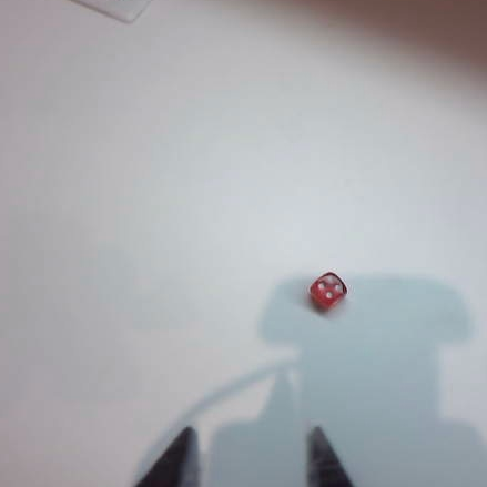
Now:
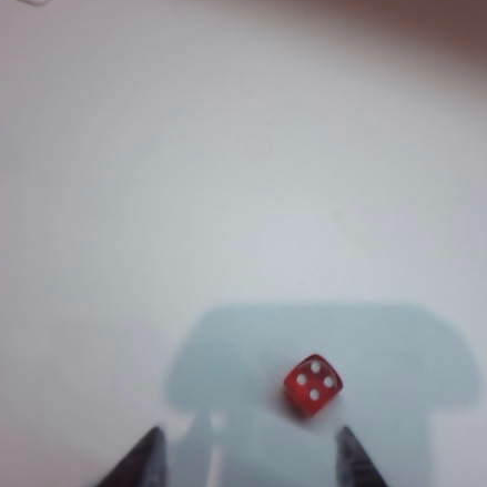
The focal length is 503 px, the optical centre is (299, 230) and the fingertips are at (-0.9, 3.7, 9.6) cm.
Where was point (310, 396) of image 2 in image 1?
[326, 296]
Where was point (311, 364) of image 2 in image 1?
[327, 278]
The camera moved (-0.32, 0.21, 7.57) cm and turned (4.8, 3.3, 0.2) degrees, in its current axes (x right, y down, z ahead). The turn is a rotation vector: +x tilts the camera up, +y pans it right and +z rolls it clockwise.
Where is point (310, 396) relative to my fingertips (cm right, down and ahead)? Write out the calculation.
Match in image 1: (326, 296)
Lens distortion: small
With the camera's turn undone = (326, 296) rotated by (-4.8, -3.3, -0.2) degrees = (297, 339)
Shift in y = 339 - 396 = -57 px
Pixels from centre = 339 - 230 = 109 px
Depth = (focal length × move down - pixels from centre × move ahead) / shift = (503 × 0.21 - 109 × 7.57) / (-57) = (105.63 - 825.13) / (-57) = -719.5 / (-57) = 12.6 cm
Right of the camera = (x - centre x) × depth / focal length = (310 - 299) × 12.6 / 503 = 0.3 cm
Down from the camera = (y - centre y) × depth / focal length = (396 - 230) × 12.6 / 503 = 4.2 cm
Offset = (right, down, depth) - fingertips = (0.3, 4.2, 12.6) - (-0.9, 3.7, 9.6) = (1.2, 0.5, 3.0) cm
If I closed now, would that point be between the fingertips? no
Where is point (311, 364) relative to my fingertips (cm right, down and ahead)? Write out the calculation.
Match in image 1: (327, 278)
Lens distortion: small
With the camera's turn undone = (327, 278) rotated by (-4.8, -3.3, -0.2) degrees = (298, 321)
Shift in y = 321 - 364 = -43 px
Pixels from centre = 321 - 230 = 91 px
Depth = (focal length × move down - pixels from centre × move ahead) / shift = (503 × 0.21 - 91 × 7.57) / (-43) = (105.63 - 688.87) / (-43) = -583.24 / (-43) = 13.6 cm
Right of the camera = (x - centre x) × depth / focal length = (311 - 299) × 13.6 / 503 = 0.3 cm
Down from the camera = (y - centre y) × depth / focal length = (364 - 230) × 13.6 / 503 = 3.6 cm
Offset = (right, down, depth) - fingertips = (0.3, 3.6, 13.6) - (-0.9, 3.7, 9.6) = (1.2, -0.1, 4.0) cm
If I closed now, would that point be between the fingertips? no
